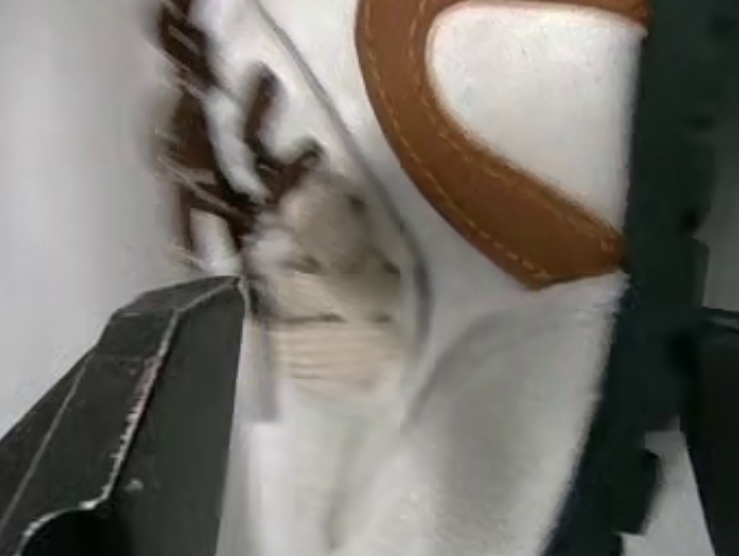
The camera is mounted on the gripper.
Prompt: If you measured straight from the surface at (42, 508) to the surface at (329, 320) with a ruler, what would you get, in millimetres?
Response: 60 mm or so.

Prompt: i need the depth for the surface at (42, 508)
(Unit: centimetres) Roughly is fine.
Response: Somewhere near 6 cm.

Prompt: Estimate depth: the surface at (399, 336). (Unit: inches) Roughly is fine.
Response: I'd estimate 4 in.

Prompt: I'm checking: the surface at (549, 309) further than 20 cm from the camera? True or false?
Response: False.

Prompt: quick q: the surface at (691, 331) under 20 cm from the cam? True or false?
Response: True.

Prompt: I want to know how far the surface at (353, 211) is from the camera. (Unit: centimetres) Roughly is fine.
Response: Depth: 11 cm.

